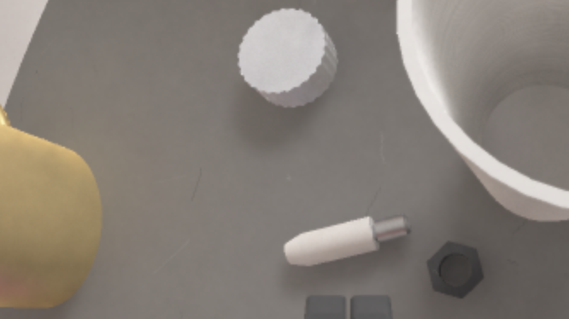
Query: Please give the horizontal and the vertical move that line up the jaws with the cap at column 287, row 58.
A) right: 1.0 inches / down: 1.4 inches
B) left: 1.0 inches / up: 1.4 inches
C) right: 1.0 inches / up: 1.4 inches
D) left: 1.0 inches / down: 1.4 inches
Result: B)
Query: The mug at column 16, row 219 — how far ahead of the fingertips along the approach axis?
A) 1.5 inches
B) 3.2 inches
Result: B)
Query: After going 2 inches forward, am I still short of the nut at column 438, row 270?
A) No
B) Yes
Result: B)
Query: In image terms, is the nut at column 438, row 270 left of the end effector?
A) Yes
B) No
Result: B)
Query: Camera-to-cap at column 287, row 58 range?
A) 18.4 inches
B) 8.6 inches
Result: B)
